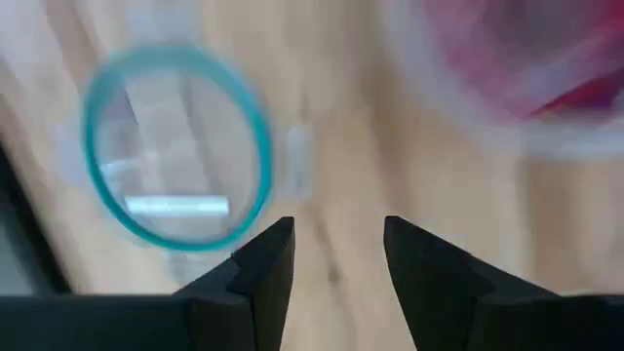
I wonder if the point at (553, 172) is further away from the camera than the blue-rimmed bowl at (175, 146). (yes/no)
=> no
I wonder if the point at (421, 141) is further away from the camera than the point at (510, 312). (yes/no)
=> yes
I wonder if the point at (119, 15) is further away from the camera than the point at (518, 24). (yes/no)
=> yes
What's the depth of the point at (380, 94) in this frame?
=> approximately 213mm
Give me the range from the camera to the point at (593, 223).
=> approximately 203mm
